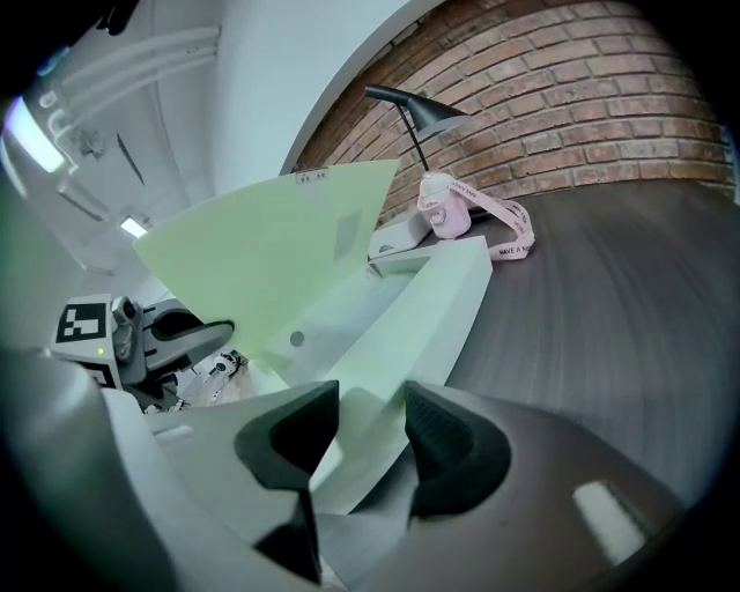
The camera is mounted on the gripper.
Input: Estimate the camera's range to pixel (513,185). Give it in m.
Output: 0.413 m
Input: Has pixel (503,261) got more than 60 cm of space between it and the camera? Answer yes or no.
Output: No
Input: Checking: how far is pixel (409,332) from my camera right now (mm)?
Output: 140 mm
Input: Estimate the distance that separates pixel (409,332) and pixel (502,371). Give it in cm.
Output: 9.2 cm
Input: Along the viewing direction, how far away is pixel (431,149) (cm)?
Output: 50.4 cm
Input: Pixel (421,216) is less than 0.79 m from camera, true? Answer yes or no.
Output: Yes
